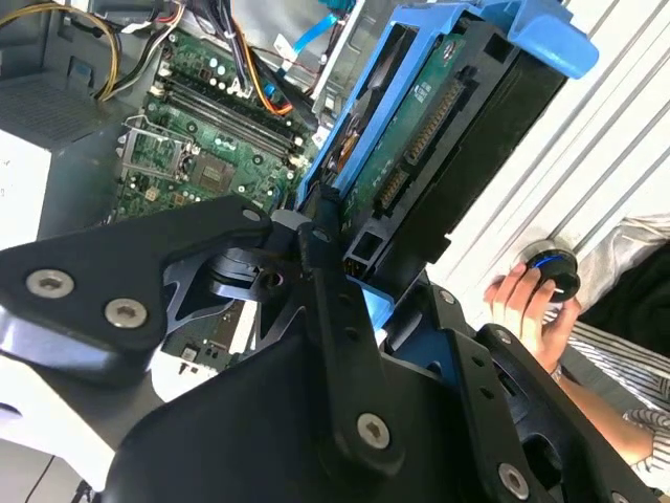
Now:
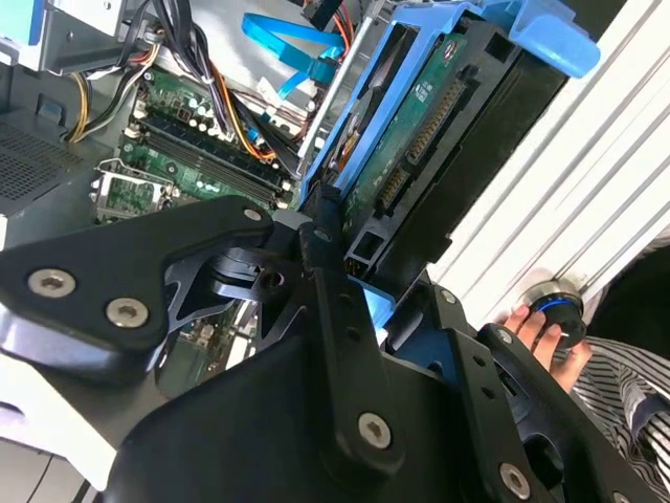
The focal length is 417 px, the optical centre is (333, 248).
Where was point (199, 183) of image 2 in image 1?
[217, 141]
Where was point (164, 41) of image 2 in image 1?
[189, 4]
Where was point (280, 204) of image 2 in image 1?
[292, 160]
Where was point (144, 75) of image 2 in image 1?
[169, 37]
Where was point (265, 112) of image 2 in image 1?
[280, 68]
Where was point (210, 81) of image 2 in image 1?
[232, 35]
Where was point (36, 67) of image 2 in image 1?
[85, 10]
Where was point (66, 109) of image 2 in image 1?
[95, 71]
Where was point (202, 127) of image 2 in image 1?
[221, 85]
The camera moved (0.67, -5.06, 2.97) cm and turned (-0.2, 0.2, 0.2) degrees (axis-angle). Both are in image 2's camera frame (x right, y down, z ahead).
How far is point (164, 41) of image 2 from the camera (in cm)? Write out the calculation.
Same point in image 1: (189, 4)
Lens distortion: small
Corrected for the turn = (189, 4) rotated by (0.2, -0.2, -0.2) degrees = (186, 2)
Parallax in y = 2 - 41 = -39 px
Pixels from centre = 2 - 248 = -246 px
Depth = (focal length × move down - pixels from centre × move ahead) / parallax = (417 × (-5.06) - (-246) × 2.97) / (-39) = (-2110.02 - (-730.62)) / (-39) = -1379.4 / (-39) = 35.4 cm
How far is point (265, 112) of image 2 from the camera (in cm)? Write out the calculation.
Same point in image 1: (280, 68)
Lens distortion: small
Corrected for the turn = (280, 68) rotated by (0.2, -0.2, -0.2) degrees = (278, 66)
Parallax in y = 66 - 112 = -46 px
Pixels from centre = 66 - 248 = -182 px
Depth = (focal length × move down - pixels from centre × move ahead) / parallax = (417 × (-5.06) - (-182) × 2.97) / (-46) = (-2110.02 - (-540.54)) / (-46) = -1569.48 / (-46) = 34.1 cm
